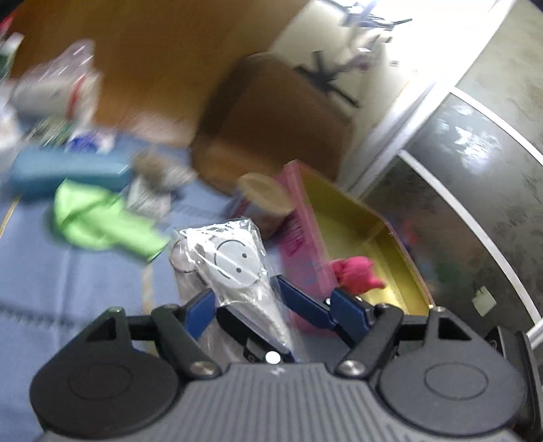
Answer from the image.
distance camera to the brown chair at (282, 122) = 0.49 metres.
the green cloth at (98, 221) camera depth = 0.19 metres.
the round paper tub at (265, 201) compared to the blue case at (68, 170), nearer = The blue case.
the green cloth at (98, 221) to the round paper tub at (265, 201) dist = 0.20 metres.
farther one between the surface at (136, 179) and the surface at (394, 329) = The surface at (136, 179).
